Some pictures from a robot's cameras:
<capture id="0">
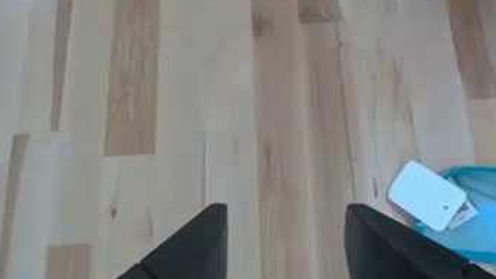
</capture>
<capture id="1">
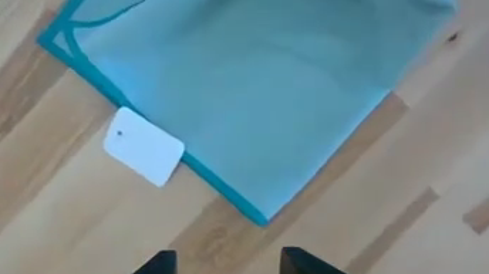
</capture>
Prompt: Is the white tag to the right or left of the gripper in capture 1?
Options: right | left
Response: left

